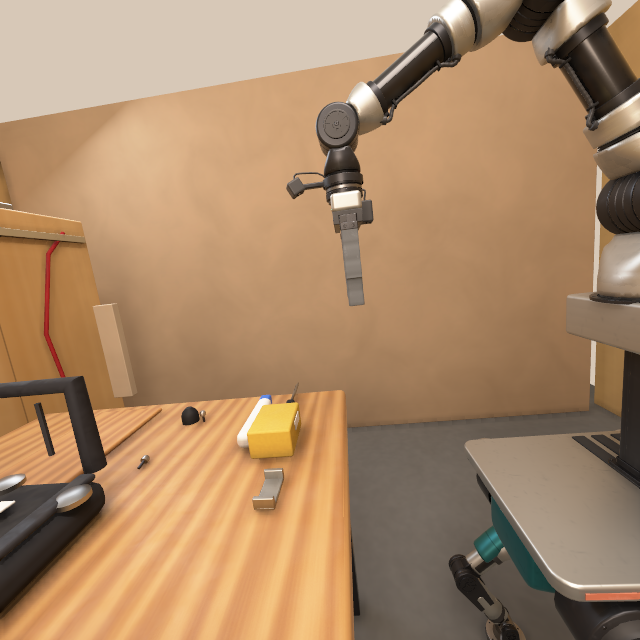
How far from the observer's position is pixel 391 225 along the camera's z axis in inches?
72.63

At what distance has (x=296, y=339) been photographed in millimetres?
2008

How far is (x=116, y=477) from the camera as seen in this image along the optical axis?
620mm

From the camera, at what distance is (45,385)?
20.31 inches

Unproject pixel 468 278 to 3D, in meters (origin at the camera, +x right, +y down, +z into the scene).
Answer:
(0.904, -0.253, 1.867)

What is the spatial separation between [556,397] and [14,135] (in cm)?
378.3

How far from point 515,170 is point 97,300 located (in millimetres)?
2374

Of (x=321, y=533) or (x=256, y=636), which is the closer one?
(x=256, y=636)

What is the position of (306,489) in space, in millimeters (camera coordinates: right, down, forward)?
(-23, 289, 523)

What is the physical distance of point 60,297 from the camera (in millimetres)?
1358

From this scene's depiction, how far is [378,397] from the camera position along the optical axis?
203.8 cm

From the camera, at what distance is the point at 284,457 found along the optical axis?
62.1 centimetres

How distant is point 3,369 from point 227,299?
1.085 m

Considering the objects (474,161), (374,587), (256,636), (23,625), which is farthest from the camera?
(474,161)

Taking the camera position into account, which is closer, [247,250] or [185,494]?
[185,494]

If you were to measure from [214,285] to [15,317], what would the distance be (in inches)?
38.20

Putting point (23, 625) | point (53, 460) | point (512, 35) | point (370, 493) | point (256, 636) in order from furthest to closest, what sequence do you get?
point (370, 493)
point (53, 460)
point (512, 35)
point (23, 625)
point (256, 636)

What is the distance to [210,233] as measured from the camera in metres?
1.928

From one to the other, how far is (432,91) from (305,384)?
74.20 inches

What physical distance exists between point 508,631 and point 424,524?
0.451m

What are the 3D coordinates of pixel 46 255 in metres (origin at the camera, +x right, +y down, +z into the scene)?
(-1.166, -0.275, 1.308)

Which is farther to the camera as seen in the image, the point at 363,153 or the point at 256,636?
the point at 363,153

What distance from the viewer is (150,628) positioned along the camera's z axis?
1.107 feet
